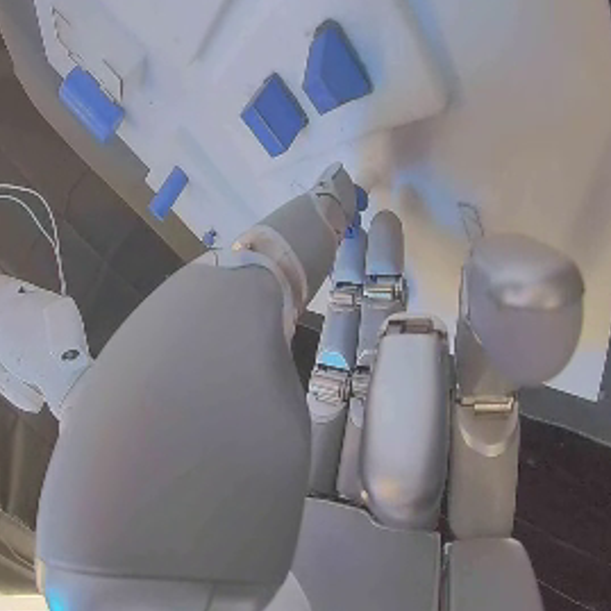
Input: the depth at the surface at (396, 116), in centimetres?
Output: 9.8 centimetres
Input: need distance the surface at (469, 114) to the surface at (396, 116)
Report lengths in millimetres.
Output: 25 millimetres
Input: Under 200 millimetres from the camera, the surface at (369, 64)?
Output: yes
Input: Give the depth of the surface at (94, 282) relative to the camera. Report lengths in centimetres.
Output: 120.8 centimetres
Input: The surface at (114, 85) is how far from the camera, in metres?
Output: 0.166 metres
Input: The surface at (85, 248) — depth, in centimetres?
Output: 119.0 centimetres
